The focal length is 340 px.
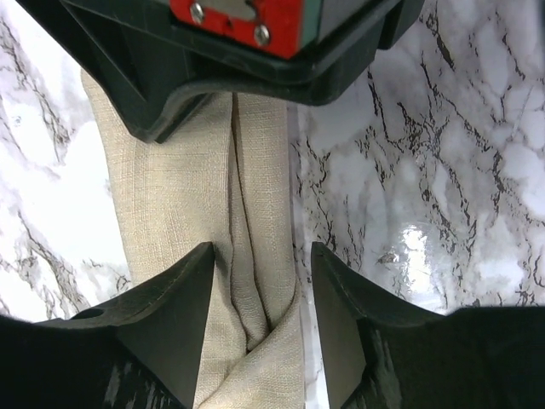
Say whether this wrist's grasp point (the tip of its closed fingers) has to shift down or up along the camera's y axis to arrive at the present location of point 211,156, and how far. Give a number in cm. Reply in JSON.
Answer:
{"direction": "up", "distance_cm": 4.0}

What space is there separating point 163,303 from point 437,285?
0.120 metres

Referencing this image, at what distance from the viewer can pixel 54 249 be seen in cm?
20.7

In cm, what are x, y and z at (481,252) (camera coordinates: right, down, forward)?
(8.6, 1.9, 13.8)

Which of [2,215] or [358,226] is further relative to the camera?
[2,215]

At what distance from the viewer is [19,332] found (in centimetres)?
4.1

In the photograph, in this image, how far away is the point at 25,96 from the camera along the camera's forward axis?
0.178m

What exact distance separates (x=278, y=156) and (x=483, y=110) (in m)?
0.080

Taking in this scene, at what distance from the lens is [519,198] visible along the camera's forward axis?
12.9 cm

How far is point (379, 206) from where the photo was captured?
0.144m

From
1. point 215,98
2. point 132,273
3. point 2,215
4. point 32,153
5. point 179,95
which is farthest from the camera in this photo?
point 2,215

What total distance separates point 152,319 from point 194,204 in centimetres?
7.6

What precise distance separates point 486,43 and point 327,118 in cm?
6.1

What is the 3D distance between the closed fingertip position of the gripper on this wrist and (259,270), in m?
0.012

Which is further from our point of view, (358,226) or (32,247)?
(32,247)

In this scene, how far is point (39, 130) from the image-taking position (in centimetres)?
18.3

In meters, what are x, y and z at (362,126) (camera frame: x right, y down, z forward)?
(0.036, -0.033, 0.137)

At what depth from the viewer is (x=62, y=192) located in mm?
191

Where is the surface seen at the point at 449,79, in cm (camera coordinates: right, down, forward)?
(6.5, -4.7, 12.3)

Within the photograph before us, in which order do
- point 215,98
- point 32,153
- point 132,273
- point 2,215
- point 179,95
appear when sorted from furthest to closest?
point 2,215
point 32,153
point 132,273
point 215,98
point 179,95

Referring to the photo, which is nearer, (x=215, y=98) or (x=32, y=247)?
(x=215, y=98)

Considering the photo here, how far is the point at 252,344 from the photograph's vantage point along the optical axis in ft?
0.537

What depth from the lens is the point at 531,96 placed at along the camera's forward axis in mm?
118

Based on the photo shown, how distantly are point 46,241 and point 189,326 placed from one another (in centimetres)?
15.4

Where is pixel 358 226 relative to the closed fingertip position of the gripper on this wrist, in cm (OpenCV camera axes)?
(4.3, -1.1, 0.1)

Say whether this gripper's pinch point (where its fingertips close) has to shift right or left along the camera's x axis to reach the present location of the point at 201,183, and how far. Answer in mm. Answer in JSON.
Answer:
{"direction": "left", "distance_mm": 25}

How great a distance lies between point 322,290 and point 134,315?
63 millimetres
